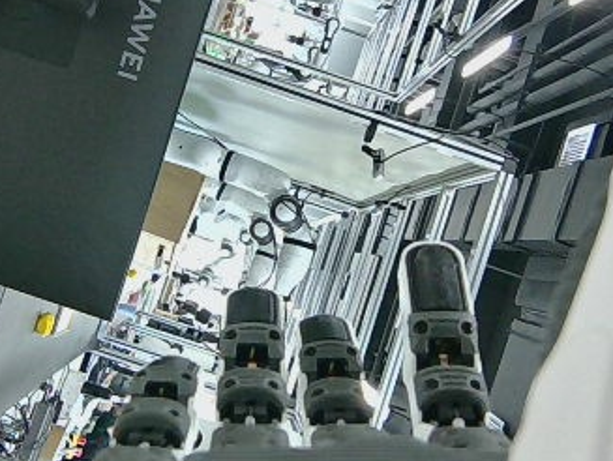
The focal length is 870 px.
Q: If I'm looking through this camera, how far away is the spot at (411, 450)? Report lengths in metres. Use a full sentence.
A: The z-distance from the camera to the spot at (411, 450) is 0.111 m.
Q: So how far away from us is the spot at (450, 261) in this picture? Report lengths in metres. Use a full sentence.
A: The camera is separated from the spot at (450, 261) by 0.222 m.
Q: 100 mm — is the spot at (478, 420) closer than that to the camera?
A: No
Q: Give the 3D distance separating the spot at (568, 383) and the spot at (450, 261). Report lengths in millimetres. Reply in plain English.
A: Straight-line distance, the spot at (568, 383) to the spot at (450, 261): 135 mm.
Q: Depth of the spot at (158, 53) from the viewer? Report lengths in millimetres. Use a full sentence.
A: The estimated depth of the spot at (158, 53) from the camera is 737 mm.
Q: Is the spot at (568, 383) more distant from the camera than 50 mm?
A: Yes
